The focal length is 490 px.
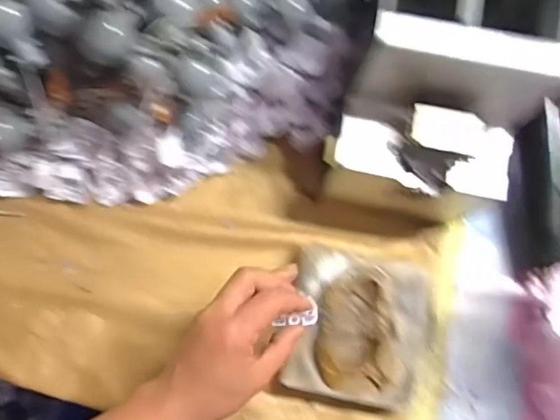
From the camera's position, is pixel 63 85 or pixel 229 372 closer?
pixel 229 372

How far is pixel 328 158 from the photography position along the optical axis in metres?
0.39

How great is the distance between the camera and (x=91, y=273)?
0.40 m

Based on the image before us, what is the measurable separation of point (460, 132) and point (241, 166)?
17.9 centimetres

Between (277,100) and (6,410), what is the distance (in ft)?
1.96

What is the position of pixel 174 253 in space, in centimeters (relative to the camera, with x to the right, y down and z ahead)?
(-9.2, 3.8, 41.7)

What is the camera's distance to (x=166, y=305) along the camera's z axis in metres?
0.40

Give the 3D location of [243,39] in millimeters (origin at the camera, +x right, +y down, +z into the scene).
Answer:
(-33, -135, 419)

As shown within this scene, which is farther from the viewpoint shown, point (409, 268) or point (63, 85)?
point (409, 268)

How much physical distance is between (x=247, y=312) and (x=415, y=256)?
7.86 inches

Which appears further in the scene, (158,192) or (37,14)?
(158,192)

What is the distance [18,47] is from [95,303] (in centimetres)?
20.1

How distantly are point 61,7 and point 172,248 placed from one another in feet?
0.65

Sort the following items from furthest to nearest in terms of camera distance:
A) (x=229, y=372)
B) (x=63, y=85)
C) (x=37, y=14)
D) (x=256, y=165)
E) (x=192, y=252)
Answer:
1. (x=256, y=165)
2. (x=192, y=252)
3. (x=63, y=85)
4. (x=37, y=14)
5. (x=229, y=372)

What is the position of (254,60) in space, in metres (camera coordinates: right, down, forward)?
(-0.024, -0.119, 0.421)

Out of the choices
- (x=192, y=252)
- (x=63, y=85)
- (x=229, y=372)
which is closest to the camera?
(x=229, y=372)

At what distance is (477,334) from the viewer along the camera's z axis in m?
0.44

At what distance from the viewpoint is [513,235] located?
473mm

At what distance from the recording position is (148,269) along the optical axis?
40.9 centimetres

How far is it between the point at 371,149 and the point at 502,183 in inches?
3.91

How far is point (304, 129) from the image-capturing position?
448mm

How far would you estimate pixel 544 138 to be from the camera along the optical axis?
18.12 inches

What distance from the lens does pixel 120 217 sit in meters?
0.42
